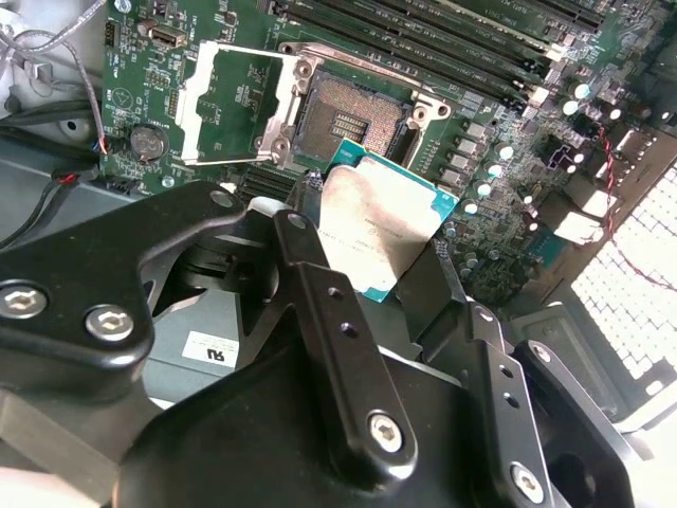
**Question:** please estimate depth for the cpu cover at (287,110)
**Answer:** 23.8 centimetres

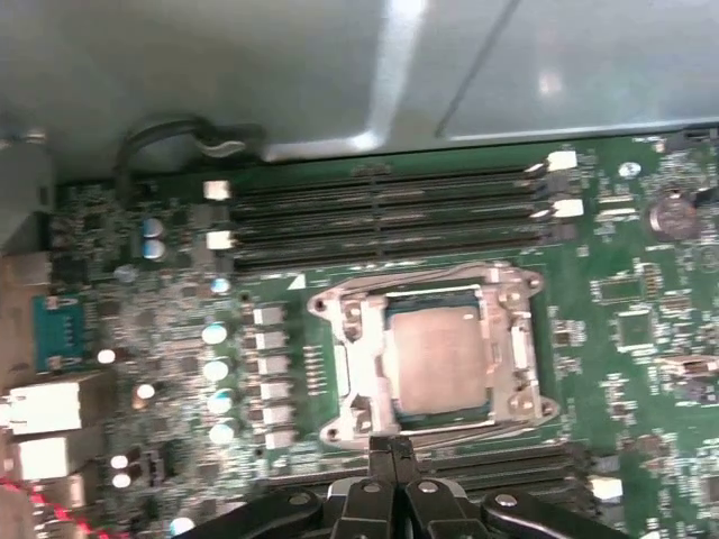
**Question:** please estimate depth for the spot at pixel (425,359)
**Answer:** 18.6 centimetres

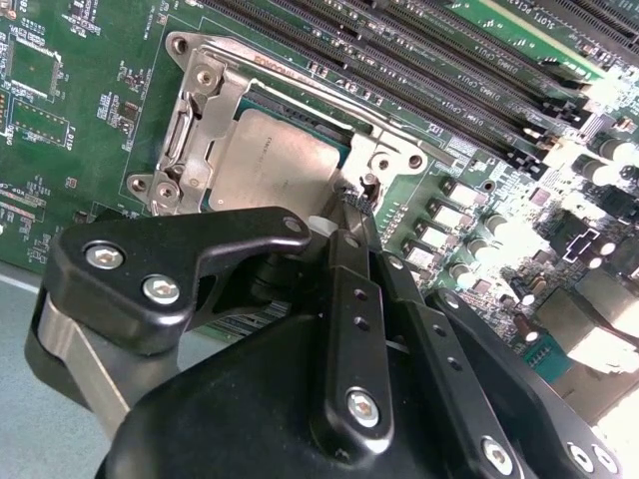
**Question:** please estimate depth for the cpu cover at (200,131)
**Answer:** 14.1 centimetres

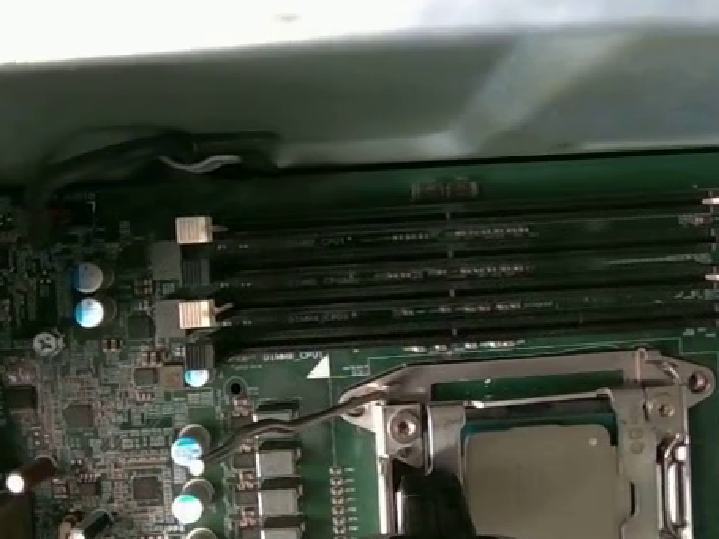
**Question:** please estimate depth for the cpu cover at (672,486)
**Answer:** 16.6 centimetres

